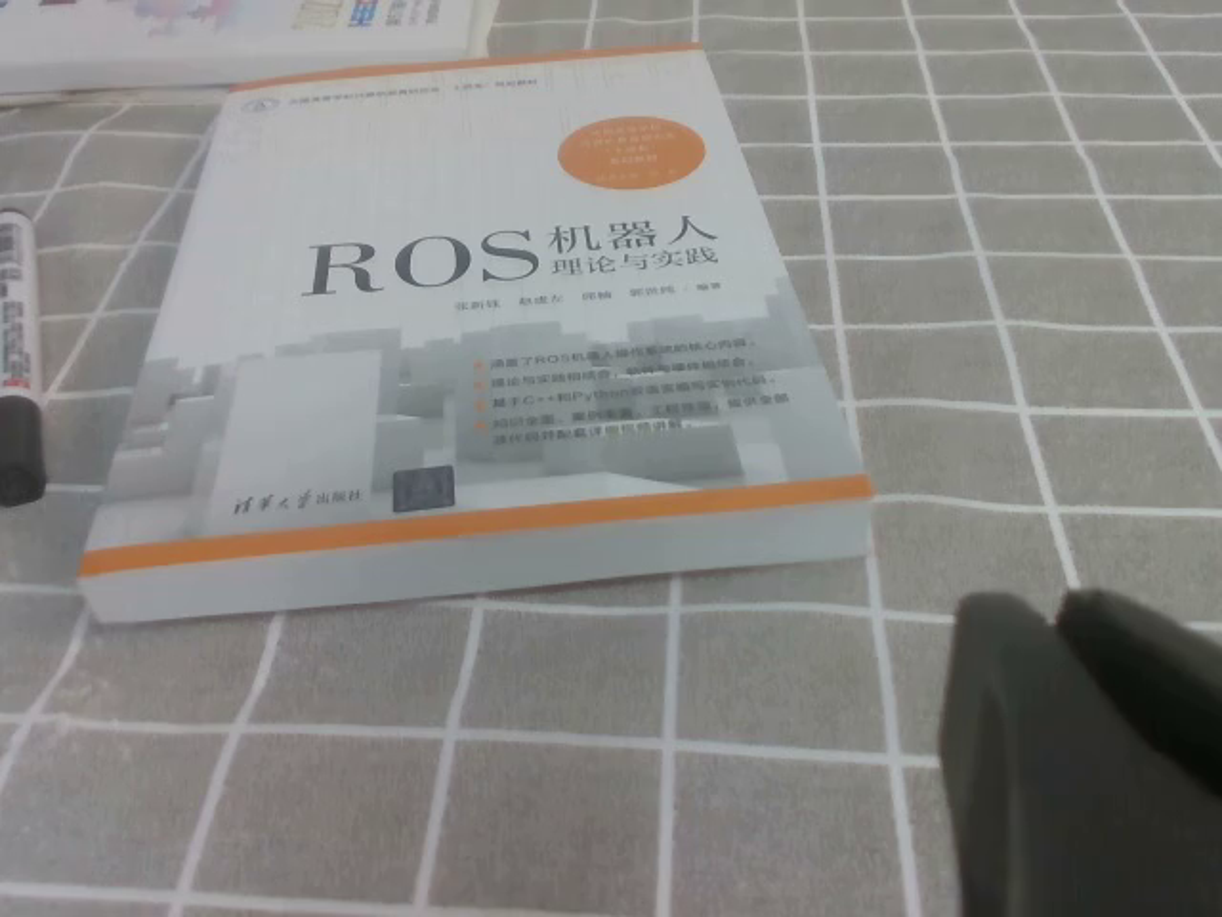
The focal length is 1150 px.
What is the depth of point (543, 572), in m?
0.281
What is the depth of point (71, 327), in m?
0.378
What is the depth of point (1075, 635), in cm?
10.2
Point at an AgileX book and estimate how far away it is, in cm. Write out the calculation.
Position in the image: (482, 342)
Edges: (147, 355), (796, 298)
Size in the image = √((796 - 147)² + (355 - 298)²) = 651 px
True size ≈ 18.5 cm
Depth = focal length · true size / size in the image = 1150 · 18.5 / 651 = 32.7 cm
